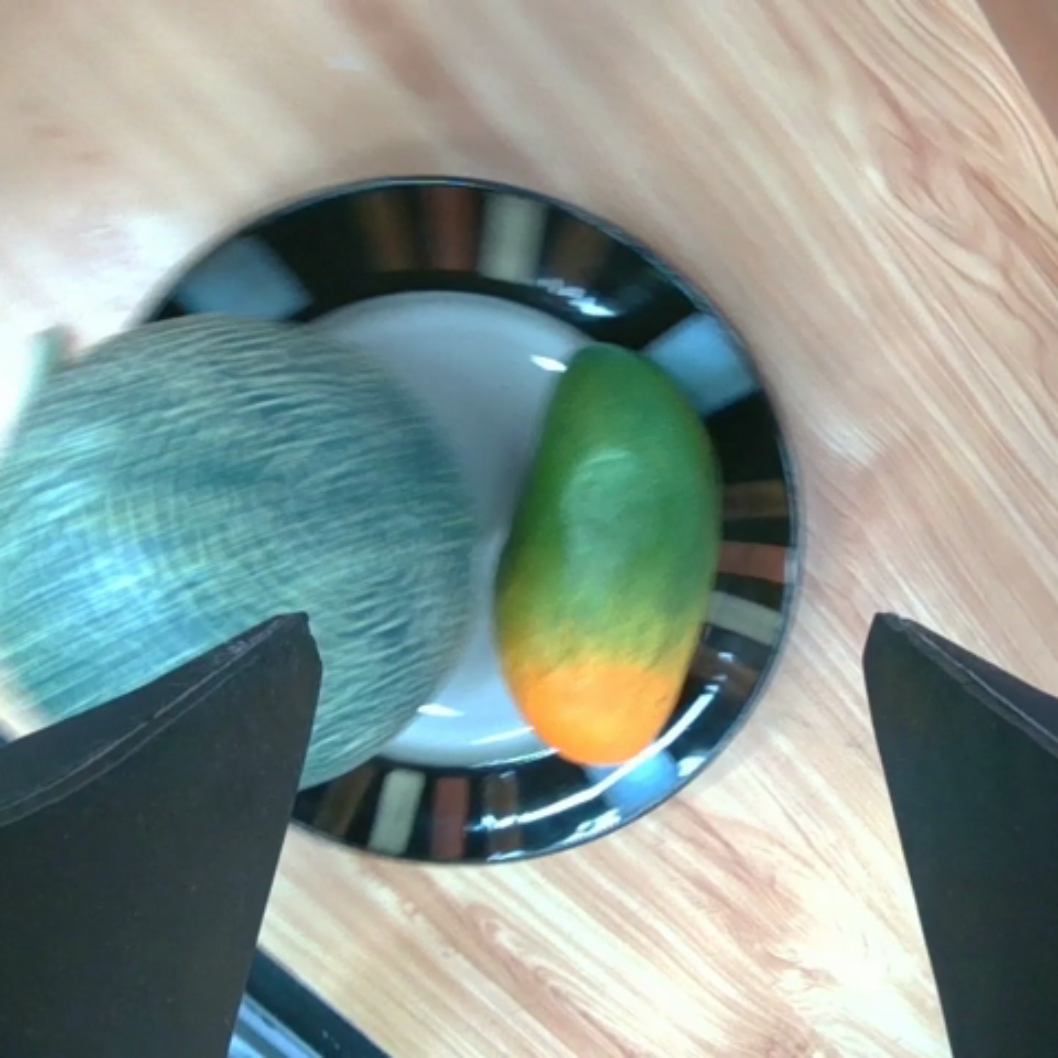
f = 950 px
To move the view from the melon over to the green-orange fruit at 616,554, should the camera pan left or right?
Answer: right
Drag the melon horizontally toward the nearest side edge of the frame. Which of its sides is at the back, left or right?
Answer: right
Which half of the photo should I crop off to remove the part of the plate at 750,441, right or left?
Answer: right
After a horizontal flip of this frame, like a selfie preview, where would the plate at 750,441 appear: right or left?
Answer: left
